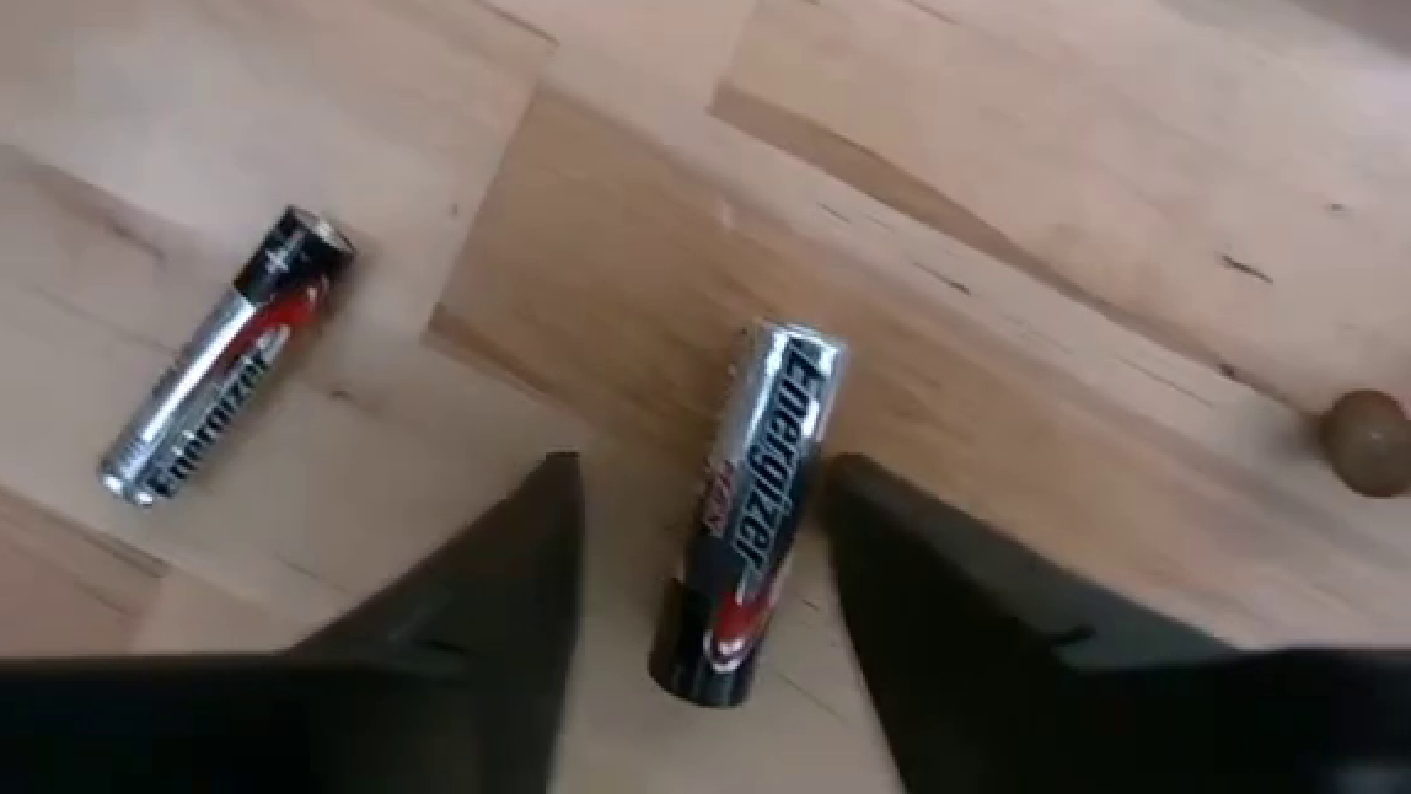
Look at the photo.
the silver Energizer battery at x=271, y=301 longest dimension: 4.4 cm
